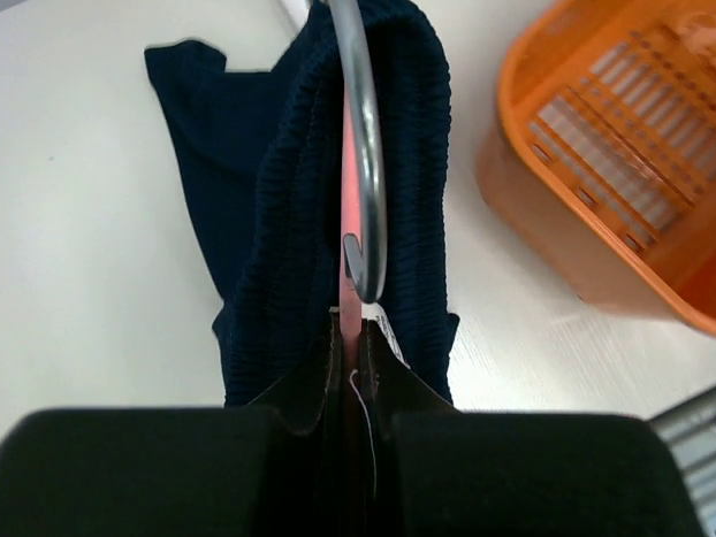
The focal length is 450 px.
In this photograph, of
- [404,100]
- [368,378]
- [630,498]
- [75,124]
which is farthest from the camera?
[75,124]

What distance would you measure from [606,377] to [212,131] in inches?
18.68

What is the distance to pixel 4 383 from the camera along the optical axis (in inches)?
17.68

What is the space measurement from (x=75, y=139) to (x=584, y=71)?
545 millimetres

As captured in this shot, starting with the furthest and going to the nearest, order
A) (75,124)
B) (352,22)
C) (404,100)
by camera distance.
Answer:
1. (75,124)
2. (404,100)
3. (352,22)

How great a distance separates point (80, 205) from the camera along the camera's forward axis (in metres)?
0.47

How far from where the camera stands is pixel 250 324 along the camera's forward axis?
16.2cm

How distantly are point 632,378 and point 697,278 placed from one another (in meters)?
0.11

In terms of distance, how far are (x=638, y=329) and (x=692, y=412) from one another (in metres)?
0.09

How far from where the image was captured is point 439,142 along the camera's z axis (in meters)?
0.16

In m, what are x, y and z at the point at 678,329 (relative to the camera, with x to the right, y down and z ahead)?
(0.324, 0.062, 0.446)

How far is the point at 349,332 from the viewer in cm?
12.3

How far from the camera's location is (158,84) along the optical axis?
47.9 cm

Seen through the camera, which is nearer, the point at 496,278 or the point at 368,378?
the point at 368,378

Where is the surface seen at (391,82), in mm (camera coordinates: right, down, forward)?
(12, -64, 153)

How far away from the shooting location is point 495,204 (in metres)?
0.43

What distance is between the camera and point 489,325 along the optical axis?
44.9cm

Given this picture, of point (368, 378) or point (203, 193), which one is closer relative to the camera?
point (368, 378)

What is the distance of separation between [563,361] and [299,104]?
40.0 cm

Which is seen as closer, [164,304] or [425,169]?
[425,169]

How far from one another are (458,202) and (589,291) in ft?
0.50

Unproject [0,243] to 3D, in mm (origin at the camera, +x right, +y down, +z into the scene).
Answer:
(-374, -27, 467)

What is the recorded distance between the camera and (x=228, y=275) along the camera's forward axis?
1.473 feet
